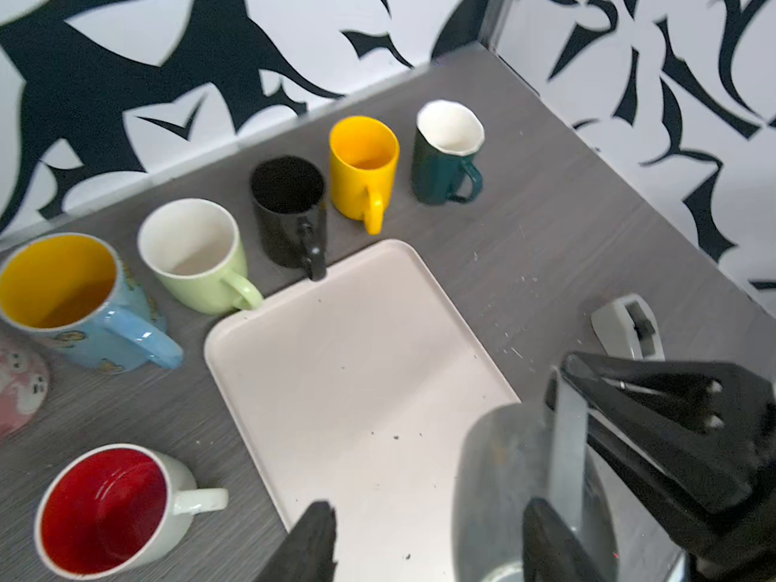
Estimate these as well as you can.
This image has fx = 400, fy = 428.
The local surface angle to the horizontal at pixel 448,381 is 2°.
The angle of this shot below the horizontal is 62°.
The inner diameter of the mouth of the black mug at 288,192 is 0.073 metres.
